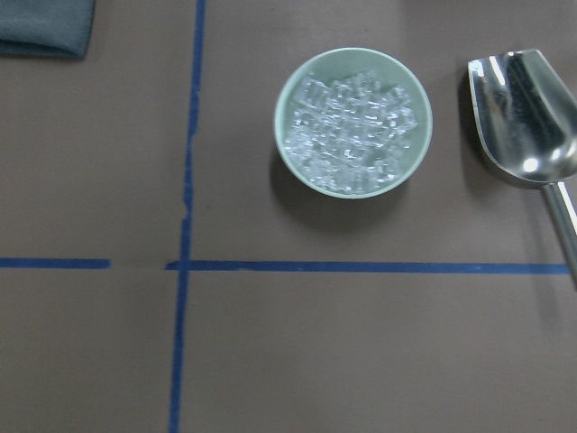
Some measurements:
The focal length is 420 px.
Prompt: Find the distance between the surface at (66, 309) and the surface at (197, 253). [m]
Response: 0.138

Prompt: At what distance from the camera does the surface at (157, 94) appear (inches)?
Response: 16.8

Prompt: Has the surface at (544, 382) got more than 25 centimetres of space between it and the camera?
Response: Yes.

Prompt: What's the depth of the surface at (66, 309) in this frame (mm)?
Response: 403

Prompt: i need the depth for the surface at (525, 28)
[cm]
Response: 42.8

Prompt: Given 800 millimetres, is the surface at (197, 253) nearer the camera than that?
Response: Yes.

